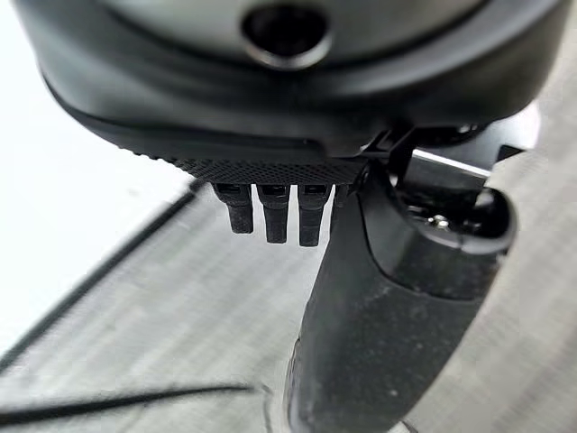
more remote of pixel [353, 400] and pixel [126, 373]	Pixel [126, 373]
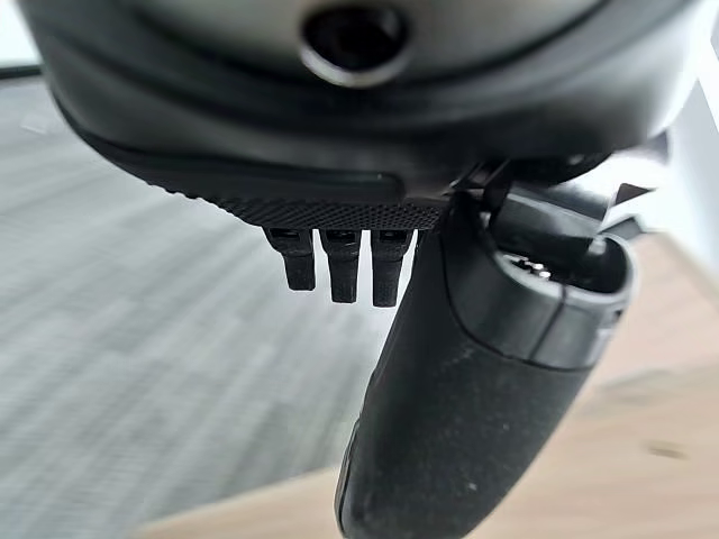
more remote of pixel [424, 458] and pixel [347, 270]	Pixel [347, 270]
